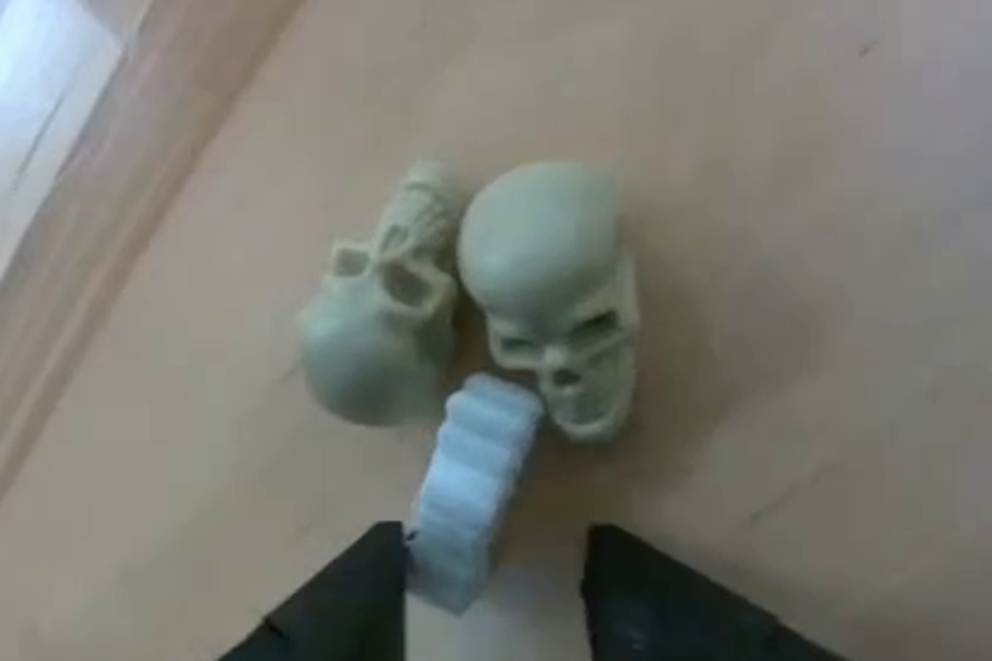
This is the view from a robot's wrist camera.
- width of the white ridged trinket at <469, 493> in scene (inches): 0.4
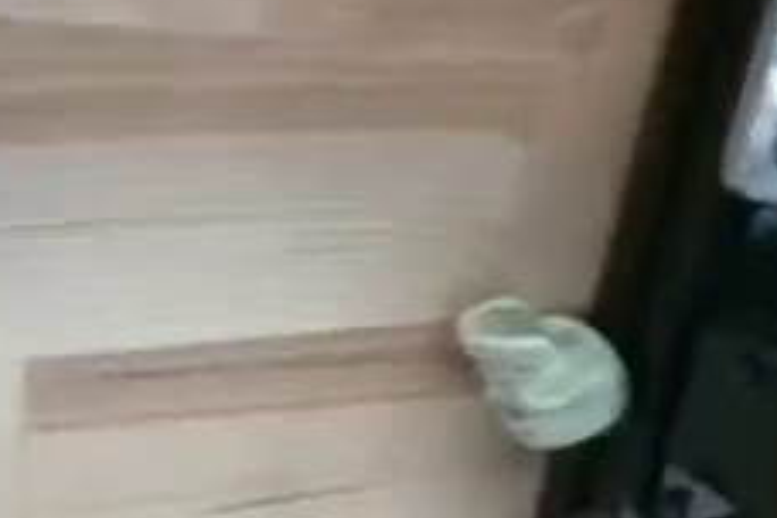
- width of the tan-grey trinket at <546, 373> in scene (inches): 0.9
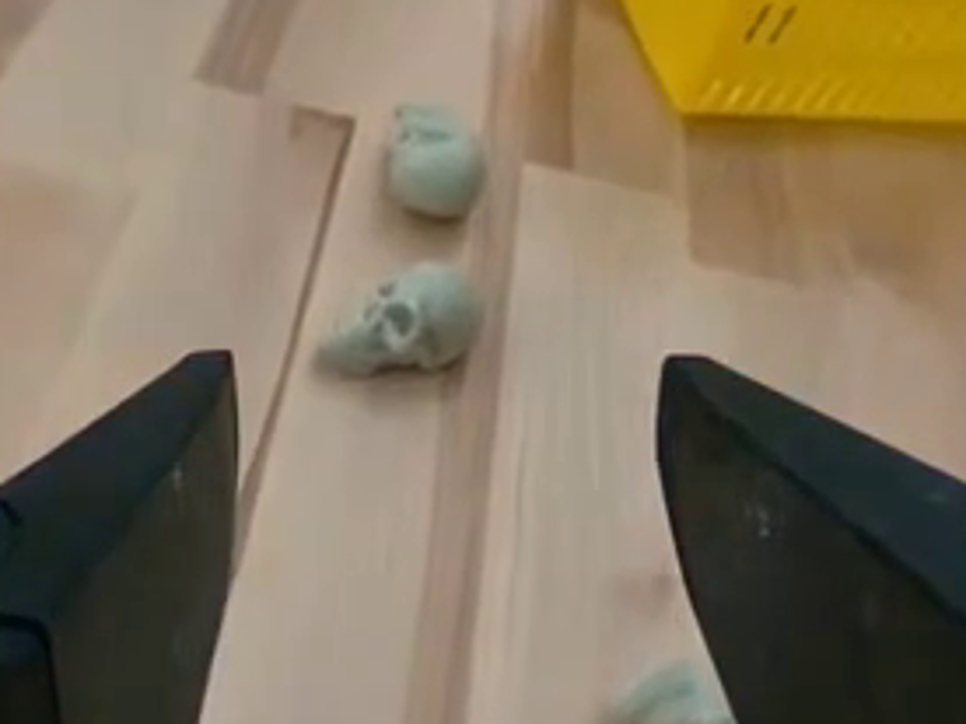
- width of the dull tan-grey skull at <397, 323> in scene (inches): 0.7
